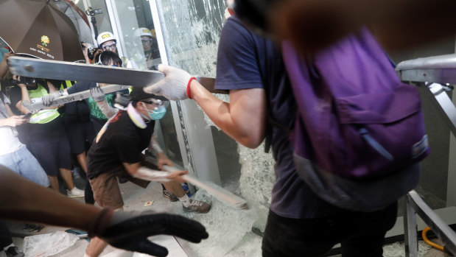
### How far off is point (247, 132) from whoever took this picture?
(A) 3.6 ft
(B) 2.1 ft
(A) 3.6 ft

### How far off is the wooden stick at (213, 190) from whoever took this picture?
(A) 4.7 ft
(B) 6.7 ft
(B) 6.7 ft

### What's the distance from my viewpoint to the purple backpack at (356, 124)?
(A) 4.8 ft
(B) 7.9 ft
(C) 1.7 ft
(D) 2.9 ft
(D) 2.9 ft

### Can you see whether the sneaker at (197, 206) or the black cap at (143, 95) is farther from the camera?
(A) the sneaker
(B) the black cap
(A) the sneaker

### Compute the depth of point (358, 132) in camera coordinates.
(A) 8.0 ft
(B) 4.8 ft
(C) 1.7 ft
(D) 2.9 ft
(D) 2.9 ft

